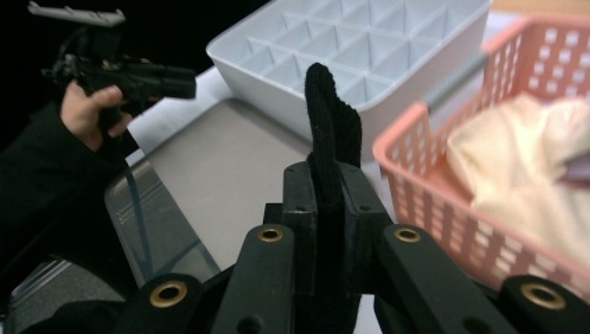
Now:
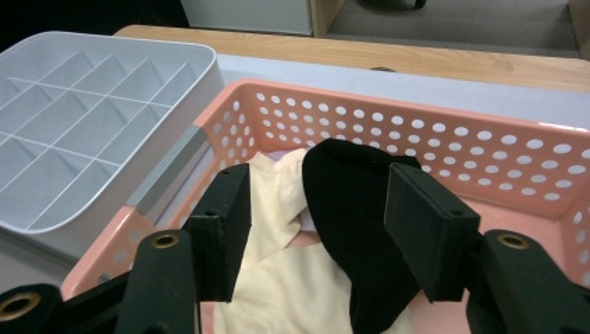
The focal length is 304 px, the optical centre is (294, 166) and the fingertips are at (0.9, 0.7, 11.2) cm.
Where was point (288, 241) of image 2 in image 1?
[549, 182]
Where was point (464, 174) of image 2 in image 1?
out of view
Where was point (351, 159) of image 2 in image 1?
out of view
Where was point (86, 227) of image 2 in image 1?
[378, 117]
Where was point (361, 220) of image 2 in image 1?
out of view
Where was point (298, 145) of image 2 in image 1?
[567, 95]
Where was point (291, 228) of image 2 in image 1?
[553, 171]
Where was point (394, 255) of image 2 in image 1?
out of view
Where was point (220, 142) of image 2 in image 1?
[493, 74]
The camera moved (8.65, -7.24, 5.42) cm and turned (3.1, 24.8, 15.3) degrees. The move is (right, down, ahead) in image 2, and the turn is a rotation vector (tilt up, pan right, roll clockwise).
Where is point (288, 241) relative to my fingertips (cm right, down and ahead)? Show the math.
Match in image 1: (549, 182)
Lens distortion: small
Without the rotation = (549, 182) rotated by (-3.1, -24.8, -15.3) degrees = (376, 155)
Disparity in x = 376 - 288 = 88 px
Pixels from centre = 376 - 294 = 82 px
Depth = (focal length * move right - pixels from centre * move ahead) / disparity = (304 * 8.65 - 82 * 5.42) / 88 = (2629.6 - 444.44) / 88 = 2185.16 / 88 = 24.8 cm
Right of the camera = (x - centre x) * depth / focal length = (288 - 294) * 24.8 / 304 = -0.5 cm
Down from the camera = (y - centre y) * depth / focal length = (241 - 166) * 24.8 / 304 = 6.1 cm
From the fingertips = (right, down, depth) - fingertips = (-0.5, 6.1, 24.8) - (0.9, 0.7, 11.2) = (-1.4, 5.4, 13.6) cm
Between the fingers? no
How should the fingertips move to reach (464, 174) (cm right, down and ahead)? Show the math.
Match in image 1: out of view, so can't triangulate
Depth: about 24.2 cm
Right of the camera: about 13.7 cm
Down from the camera: about 0.6 cm
From the fingertips = (right, down, depth) - fingertips = (13.7, 0.6, 24.2) - (0.9, 0.7, 11.2) = (12.8, -0.1, 13.0) cm
Between the fingers? no
